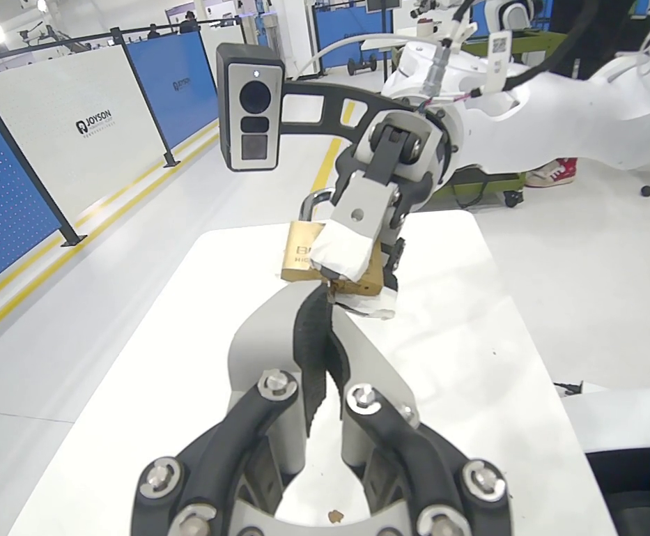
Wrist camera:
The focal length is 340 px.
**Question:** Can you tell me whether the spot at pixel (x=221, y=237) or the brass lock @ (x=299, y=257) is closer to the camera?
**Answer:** the brass lock @ (x=299, y=257)

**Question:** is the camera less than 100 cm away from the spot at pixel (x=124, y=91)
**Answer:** no

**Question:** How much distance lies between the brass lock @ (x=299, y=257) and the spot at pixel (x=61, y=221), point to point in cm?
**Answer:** ~273.2 cm

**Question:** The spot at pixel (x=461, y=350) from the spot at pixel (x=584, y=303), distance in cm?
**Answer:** ~119.2 cm

